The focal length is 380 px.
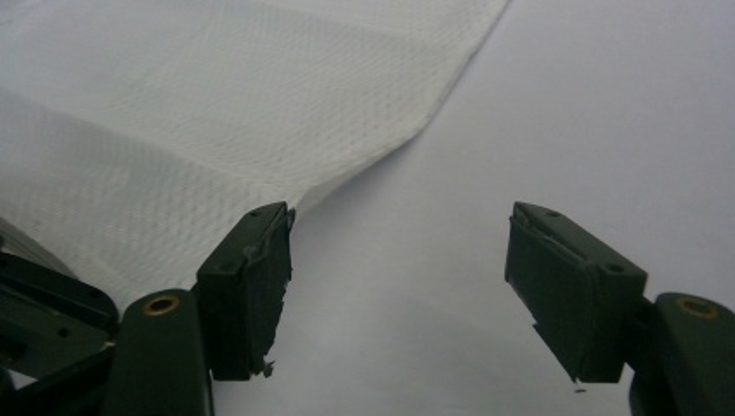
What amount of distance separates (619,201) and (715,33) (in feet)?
0.480

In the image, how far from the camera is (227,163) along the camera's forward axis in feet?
0.657

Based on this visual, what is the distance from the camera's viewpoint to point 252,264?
0.072 metres

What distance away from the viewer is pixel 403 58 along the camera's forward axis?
0.769ft

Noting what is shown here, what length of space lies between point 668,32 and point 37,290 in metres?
0.337

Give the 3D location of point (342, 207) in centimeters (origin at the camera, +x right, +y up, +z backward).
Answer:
(-1.2, 0.0, -18.0)

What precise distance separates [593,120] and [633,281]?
159 millimetres

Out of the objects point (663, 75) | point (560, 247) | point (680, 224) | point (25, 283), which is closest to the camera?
point (560, 247)

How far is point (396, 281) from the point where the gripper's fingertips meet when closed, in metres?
0.052

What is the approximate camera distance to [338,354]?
14.5 cm

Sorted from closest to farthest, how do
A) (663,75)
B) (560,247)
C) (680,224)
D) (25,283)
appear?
(560,247), (25,283), (680,224), (663,75)

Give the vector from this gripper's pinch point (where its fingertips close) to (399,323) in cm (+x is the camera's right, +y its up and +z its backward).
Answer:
(0.4, -3.9, -3.7)

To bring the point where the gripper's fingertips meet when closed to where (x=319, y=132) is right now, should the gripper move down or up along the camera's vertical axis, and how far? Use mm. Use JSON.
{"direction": "up", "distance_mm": 48}

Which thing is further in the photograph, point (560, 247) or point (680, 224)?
point (680, 224)

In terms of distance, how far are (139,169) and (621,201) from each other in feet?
0.794

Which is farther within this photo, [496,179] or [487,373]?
[496,179]

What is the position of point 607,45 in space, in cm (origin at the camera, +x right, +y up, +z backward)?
(14.5, 9.7, -22.5)

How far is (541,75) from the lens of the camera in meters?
0.216

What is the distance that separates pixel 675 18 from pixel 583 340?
26.5 cm

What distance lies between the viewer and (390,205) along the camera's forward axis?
178 millimetres

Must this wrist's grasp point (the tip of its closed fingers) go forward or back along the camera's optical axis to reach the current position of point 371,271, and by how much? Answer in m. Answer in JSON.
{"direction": "forward", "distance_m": 0.049}

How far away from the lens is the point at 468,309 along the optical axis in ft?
0.492

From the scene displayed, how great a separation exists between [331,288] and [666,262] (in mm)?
138

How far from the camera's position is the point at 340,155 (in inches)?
7.76

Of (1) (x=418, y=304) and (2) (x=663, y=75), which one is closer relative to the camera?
(1) (x=418, y=304)

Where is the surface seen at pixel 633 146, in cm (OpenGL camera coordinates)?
(13.1, 3.0, -18.4)

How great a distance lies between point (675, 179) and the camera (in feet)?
0.566
